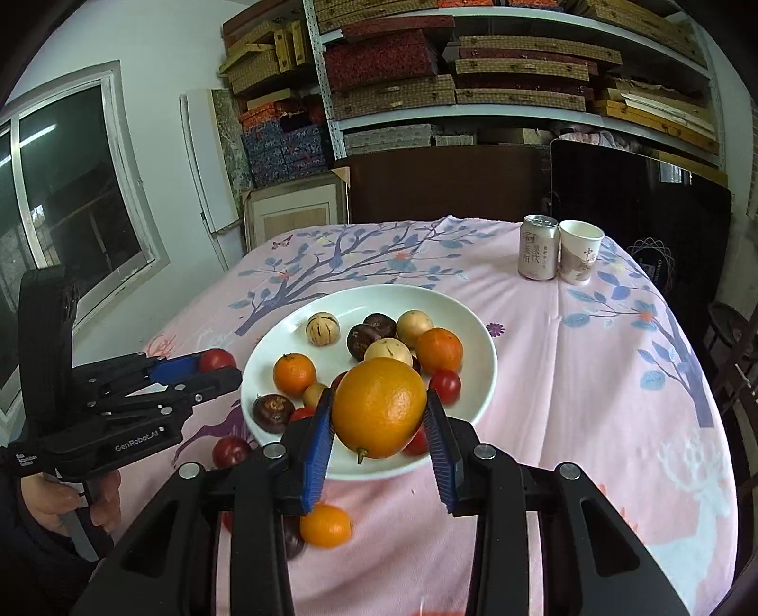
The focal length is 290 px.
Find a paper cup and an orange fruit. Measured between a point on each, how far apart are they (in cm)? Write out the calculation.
Paper cup: at (580, 238), depth ≈ 32.3 cm
Orange fruit: at (438, 347), depth ≈ 26.2 cm
Difference across the image ≈ 26.3 cm
Depth difference = 32.3 − 26.2 = 6.1 cm
Straight-line distance = √(difference across the image² + depth difference²) = √(26.3² + 6.1²) = 27.0 cm
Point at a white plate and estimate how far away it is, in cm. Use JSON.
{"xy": [351, 306], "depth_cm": 37.8}
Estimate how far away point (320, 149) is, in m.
1.25
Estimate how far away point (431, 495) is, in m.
0.19
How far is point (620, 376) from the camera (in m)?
0.22
